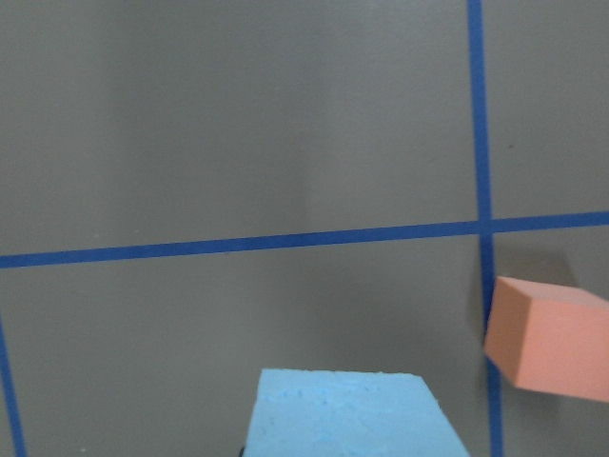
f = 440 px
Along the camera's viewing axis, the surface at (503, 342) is 30.2 cm out.
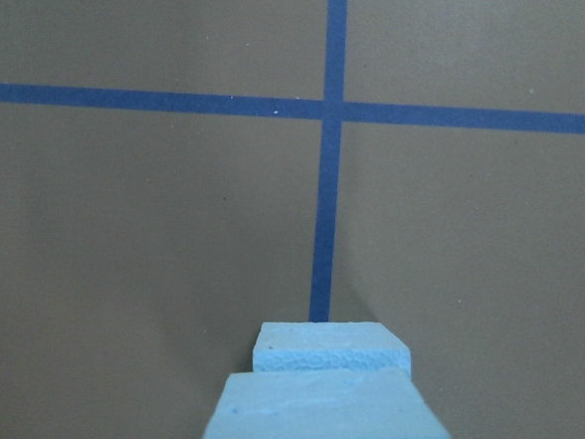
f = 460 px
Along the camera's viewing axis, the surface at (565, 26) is 23.4 cm out.
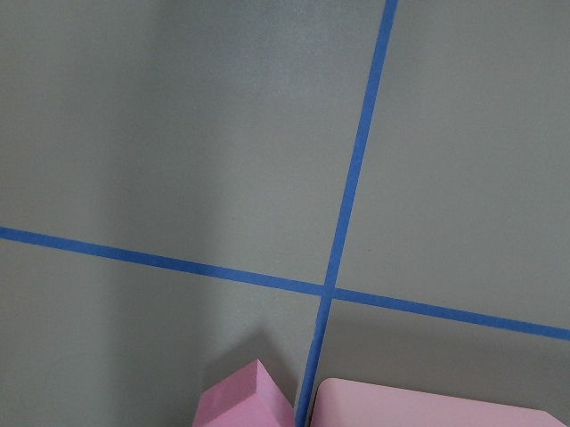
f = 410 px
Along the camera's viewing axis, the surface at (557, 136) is 35.9 cm out.
